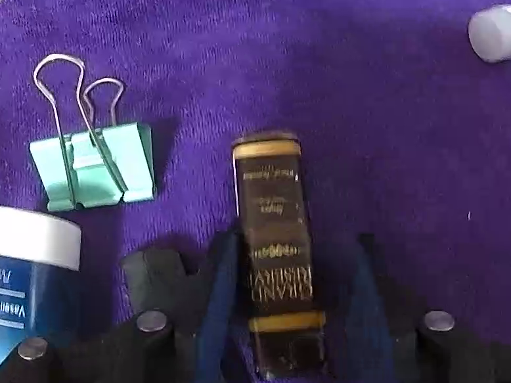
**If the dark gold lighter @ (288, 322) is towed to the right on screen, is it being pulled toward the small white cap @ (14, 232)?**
no

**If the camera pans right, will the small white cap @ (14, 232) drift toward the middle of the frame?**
no

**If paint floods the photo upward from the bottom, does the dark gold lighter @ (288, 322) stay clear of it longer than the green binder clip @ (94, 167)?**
no

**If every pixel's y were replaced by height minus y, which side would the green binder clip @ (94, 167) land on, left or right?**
left

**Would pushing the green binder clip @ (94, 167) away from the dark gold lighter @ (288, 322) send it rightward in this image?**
no

